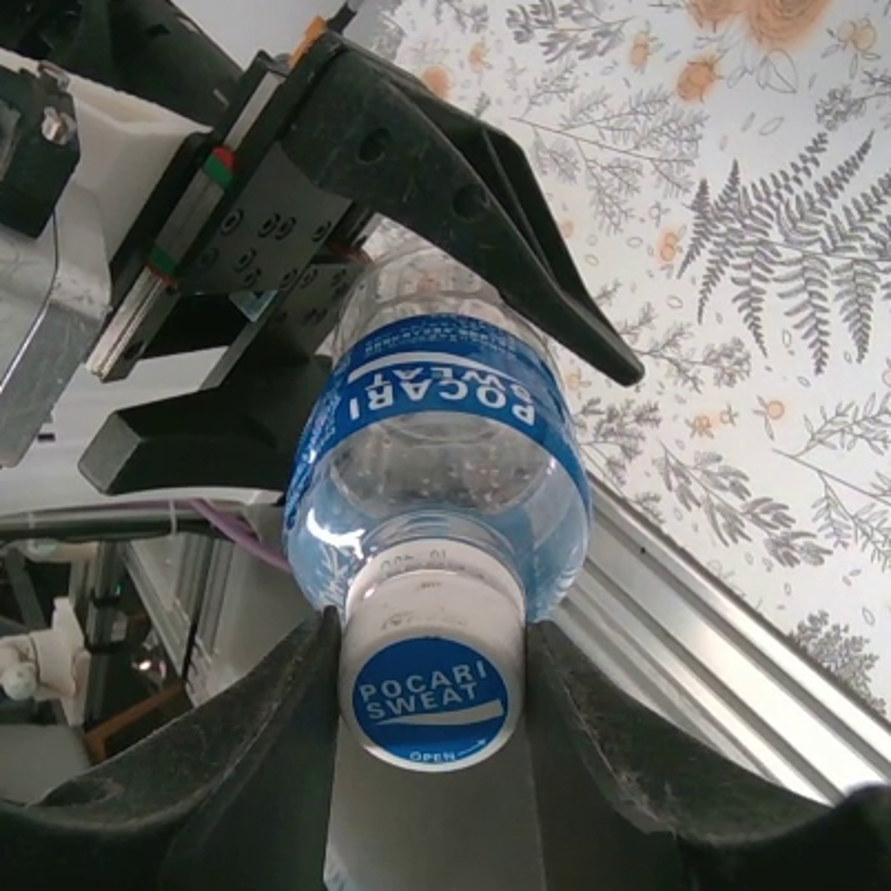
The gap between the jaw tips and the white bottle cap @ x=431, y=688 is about 17 mm.
